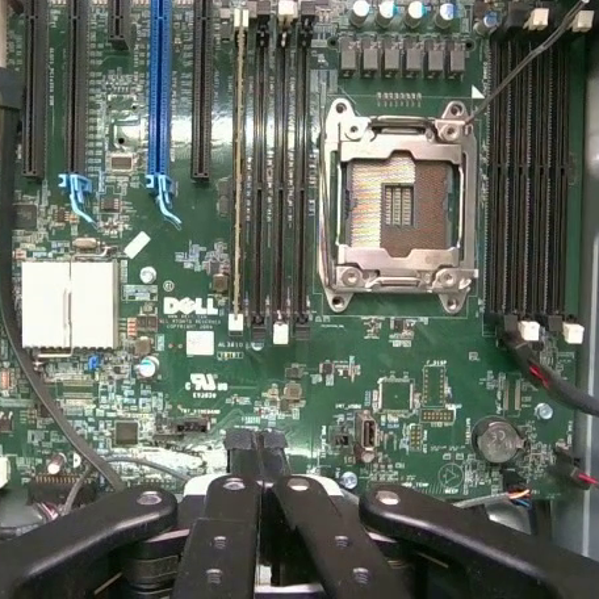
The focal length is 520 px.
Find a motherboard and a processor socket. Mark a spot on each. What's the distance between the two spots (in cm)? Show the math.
Motherboard: at (275, 234), depth: about 24.8 cm
Processor socket: at (397, 192), depth: about 25.0 cm
Offset across the image: about 6.3 cm
Depth offset = 25.0 - 24.8 = 0.2 cm
Total distance = sqrt(offset across the image^2 + depth offset^2) = sqrt(6.3^2 + 0.2^2) = 6.3 cm
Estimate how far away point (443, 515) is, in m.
0.095
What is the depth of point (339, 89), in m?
0.251
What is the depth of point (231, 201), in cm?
25.2
